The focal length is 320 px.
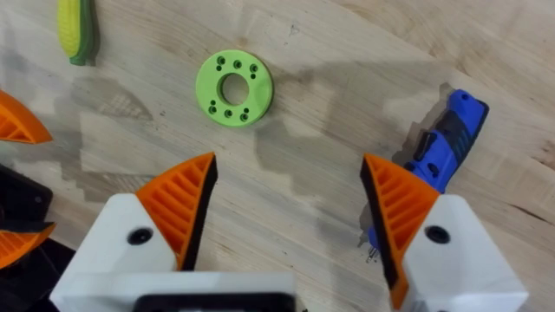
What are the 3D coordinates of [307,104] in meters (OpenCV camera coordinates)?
(0.031, -0.056, 0.380)

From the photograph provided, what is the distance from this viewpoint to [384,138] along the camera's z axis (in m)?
0.382

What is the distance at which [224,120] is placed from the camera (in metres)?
0.372

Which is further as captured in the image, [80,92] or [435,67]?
[80,92]

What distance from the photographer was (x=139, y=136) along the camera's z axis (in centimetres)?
40.5

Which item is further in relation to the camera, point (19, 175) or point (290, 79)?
point (19, 175)

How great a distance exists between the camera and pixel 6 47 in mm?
393

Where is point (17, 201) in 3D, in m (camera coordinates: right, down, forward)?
(-0.345, 0.066, 0.414)

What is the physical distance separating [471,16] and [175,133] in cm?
36.8

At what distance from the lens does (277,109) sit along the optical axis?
15.12 inches

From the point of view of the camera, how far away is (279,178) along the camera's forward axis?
0.403 metres

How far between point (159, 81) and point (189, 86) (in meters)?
0.037

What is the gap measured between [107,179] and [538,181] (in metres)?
0.541

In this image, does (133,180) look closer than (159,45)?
No

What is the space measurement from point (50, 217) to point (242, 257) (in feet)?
0.895

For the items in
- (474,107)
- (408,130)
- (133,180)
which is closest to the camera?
(474,107)

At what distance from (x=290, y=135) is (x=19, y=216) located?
373mm

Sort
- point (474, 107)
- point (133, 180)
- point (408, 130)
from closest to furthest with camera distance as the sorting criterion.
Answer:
point (474, 107), point (408, 130), point (133, 180)

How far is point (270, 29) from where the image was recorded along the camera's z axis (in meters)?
0.365

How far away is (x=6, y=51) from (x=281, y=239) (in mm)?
420

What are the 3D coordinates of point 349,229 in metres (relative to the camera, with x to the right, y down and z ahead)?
(0.088, 0.101, 0.411)

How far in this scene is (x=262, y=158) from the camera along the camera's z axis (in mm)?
399

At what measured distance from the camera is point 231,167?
405 millimetres
